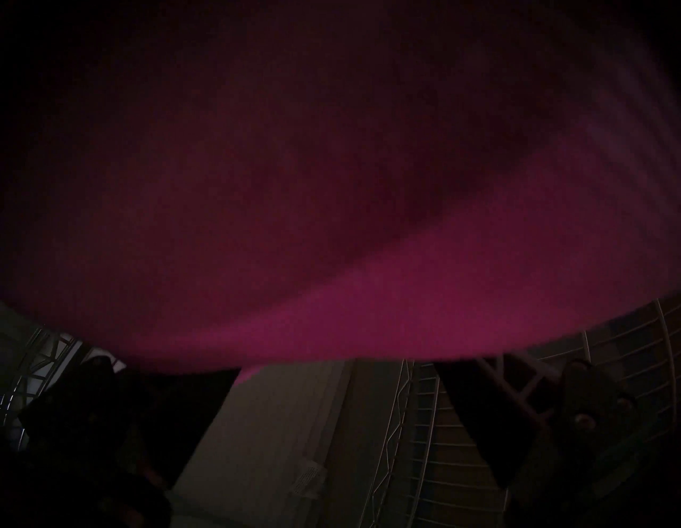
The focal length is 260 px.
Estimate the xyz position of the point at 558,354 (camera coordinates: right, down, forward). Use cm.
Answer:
(20.9, 9.2, 20.7)

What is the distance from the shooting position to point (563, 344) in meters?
0.21

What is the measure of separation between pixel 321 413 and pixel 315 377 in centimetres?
5.8

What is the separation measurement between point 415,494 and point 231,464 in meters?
0.23

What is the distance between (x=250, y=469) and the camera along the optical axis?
0.31 metres

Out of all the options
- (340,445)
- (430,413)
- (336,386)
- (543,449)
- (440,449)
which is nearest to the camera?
(543,449)

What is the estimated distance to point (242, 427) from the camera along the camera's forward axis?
331 millimetres

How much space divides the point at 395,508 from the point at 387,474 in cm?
4.4

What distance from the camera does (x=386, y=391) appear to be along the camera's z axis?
1.189ft

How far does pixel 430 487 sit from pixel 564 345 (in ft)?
0.64

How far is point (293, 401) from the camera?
15.17 inches

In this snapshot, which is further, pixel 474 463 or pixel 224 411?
pixel 224 411

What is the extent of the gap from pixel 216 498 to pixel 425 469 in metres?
0.26

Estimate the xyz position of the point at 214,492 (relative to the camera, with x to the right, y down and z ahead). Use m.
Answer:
(-0.155, 0.302, 0.268)

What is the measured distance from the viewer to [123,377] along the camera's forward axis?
6.1 centimetres

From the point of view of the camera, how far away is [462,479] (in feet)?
0.67

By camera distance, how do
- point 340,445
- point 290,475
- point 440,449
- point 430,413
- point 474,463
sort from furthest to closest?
point 340,445 > point 290,475 > point 430,413 > point 440,449 > point 474,463

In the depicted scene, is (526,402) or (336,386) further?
(336,386)

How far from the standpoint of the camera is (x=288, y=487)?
0.32 meters

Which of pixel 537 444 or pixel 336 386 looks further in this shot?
pixel 336 386

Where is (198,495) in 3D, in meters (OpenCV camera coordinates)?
(-0.174, 0.301, 0.257)

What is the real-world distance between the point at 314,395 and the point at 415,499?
0.22m

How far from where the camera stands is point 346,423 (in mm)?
386
